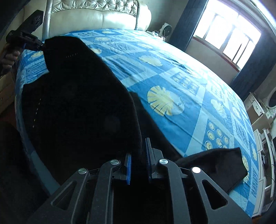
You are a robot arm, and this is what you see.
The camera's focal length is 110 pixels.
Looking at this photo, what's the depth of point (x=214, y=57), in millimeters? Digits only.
1951
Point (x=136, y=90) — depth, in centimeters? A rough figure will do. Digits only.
31
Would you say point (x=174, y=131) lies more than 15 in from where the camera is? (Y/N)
N
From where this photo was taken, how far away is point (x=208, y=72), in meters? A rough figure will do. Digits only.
0.90
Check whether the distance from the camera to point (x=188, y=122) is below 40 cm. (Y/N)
Y
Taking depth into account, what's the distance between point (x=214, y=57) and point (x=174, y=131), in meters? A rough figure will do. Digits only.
3.03
